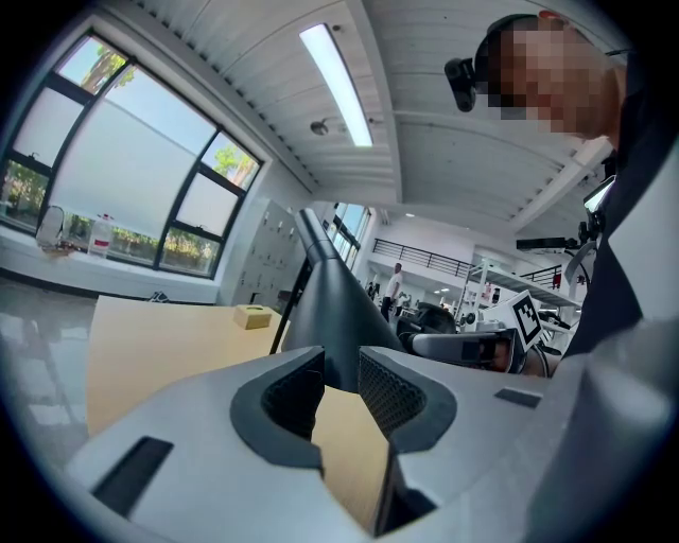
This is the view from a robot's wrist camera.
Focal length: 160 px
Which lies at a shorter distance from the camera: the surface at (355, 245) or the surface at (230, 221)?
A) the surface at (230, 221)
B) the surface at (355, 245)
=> A
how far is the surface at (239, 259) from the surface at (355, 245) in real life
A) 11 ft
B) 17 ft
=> A
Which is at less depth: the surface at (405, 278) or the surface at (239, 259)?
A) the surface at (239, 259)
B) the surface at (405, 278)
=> A
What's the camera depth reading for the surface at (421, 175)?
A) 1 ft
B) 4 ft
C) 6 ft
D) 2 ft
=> C
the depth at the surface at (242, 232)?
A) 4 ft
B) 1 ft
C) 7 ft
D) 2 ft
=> C
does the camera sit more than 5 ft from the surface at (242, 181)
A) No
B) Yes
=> B
